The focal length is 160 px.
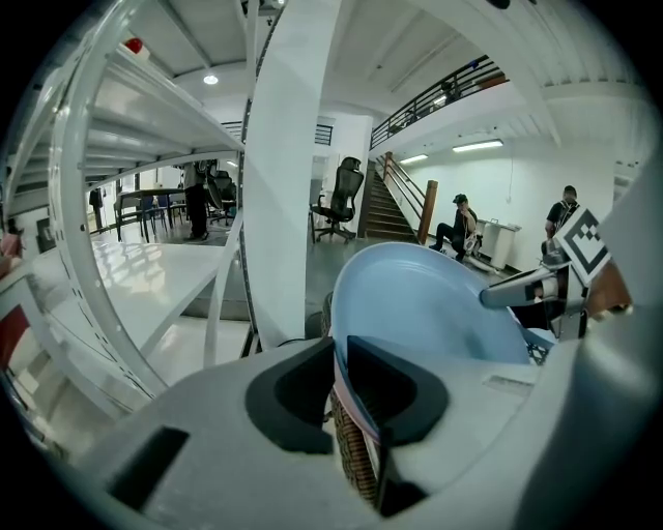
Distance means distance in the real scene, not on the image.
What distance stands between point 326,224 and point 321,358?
2.645 m

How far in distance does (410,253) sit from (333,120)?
759.7 centimetres

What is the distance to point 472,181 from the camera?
2.668 meters

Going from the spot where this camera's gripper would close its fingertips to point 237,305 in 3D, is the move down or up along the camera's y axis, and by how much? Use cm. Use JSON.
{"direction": "down", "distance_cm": 17.9}

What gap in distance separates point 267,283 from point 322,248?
52.09 inches

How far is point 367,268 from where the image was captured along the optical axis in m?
0.155

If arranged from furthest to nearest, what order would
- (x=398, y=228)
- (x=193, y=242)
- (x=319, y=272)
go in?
(x=398, y=228) > (x=193, y=242) > (x=319, y=272)

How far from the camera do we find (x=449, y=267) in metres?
0.183

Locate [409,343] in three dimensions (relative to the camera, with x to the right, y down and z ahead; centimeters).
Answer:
(7.0, 7.9, 13.3)

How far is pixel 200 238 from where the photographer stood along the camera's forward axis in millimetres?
1830

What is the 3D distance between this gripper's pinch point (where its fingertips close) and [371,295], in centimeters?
4.8

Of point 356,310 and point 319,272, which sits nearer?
point 356,310

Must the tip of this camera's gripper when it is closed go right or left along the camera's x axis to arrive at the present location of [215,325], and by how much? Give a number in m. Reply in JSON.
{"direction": "left", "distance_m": 0.341}

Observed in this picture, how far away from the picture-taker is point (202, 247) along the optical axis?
1.786 ft

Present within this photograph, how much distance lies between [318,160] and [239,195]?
607.1 cm

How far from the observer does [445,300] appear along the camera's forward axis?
16.4cm

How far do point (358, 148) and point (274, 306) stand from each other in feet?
8.888

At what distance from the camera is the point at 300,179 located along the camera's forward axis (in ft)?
1.493

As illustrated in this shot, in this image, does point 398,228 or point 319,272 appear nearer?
point 319,272

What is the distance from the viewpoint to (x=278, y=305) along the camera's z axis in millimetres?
593

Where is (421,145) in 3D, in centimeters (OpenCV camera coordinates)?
(220.7, -306.6, 324.7)

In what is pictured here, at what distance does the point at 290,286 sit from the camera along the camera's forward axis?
0.579m

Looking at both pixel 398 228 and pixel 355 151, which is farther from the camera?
pixel 398 228

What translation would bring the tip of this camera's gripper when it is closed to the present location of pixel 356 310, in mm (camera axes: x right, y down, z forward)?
(9, -11, 22)

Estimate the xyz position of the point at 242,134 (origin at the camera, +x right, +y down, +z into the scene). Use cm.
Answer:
(-36.2, -49.2, 44.5)

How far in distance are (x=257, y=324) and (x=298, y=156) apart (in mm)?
660

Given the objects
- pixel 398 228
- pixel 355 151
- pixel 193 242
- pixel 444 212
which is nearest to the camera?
pixel 193 242
